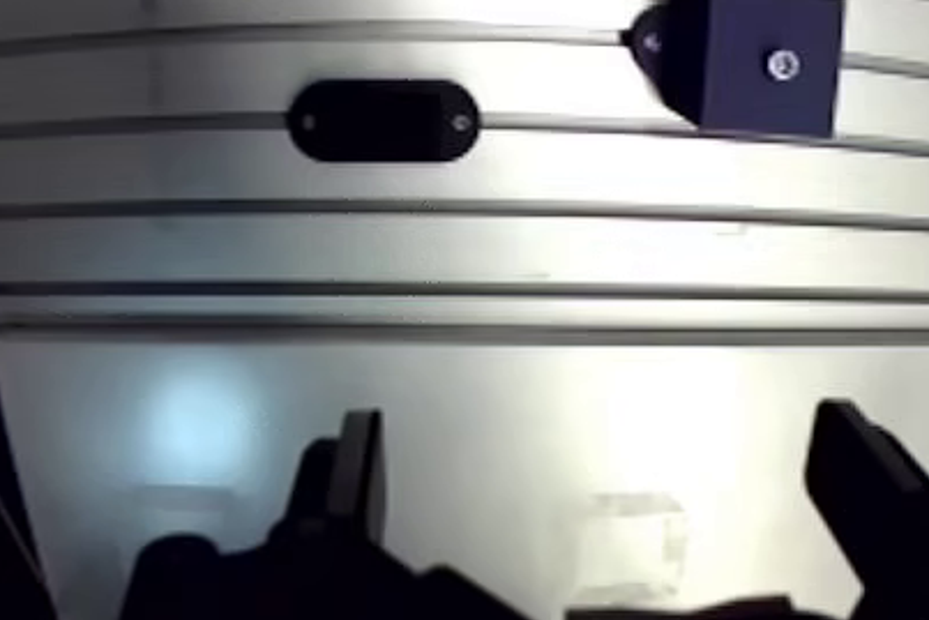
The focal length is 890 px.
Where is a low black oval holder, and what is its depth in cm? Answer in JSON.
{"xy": [360, 121], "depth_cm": 45.9}
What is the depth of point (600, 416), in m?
0.55
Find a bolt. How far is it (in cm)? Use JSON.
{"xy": [780, 61], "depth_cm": 39.9}
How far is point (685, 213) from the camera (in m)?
0.51
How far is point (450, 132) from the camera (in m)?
0.47
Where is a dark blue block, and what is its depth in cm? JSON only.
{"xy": [731, 26], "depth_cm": 39.5}
